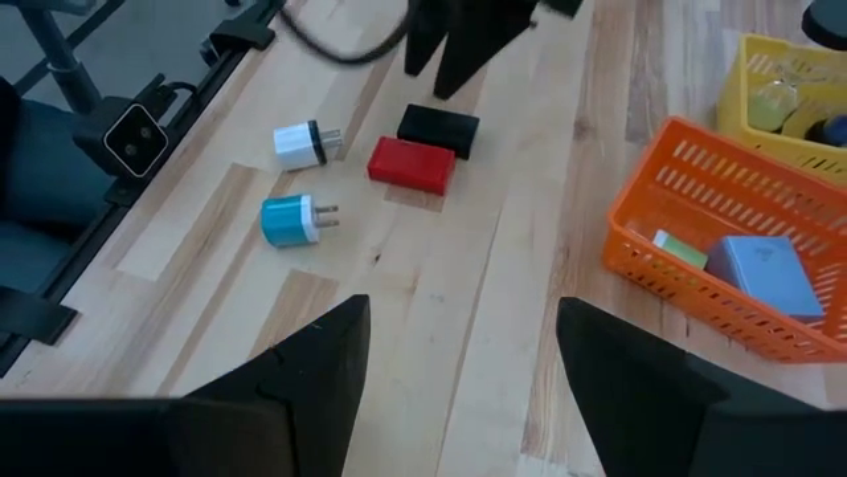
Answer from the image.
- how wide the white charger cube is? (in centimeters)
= 3.4
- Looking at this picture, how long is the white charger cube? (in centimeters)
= 5.4
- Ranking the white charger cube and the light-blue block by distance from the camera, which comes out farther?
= white charger cube
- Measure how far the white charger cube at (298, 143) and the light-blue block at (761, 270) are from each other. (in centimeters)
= 32.9
